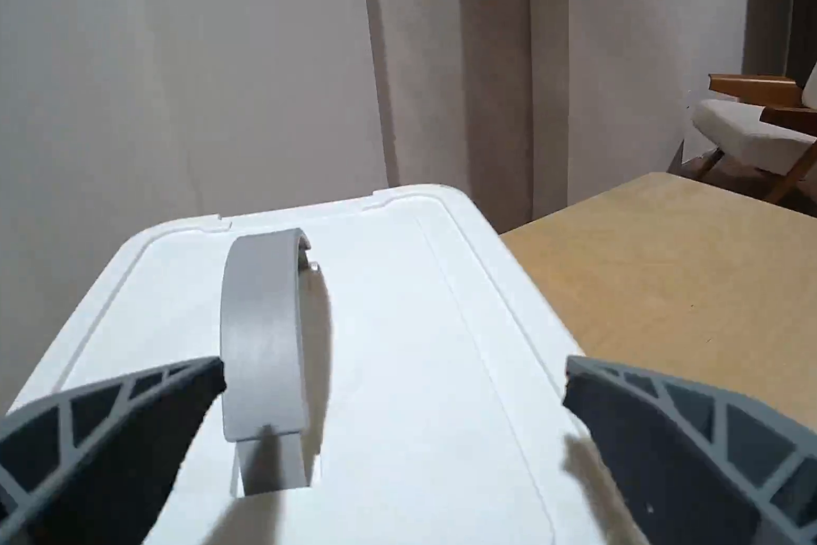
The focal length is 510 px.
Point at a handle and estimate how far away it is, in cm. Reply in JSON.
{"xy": [260, 345], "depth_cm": 15.6}
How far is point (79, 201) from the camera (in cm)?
123.4
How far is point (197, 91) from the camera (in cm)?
117.0
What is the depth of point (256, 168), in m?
1.304
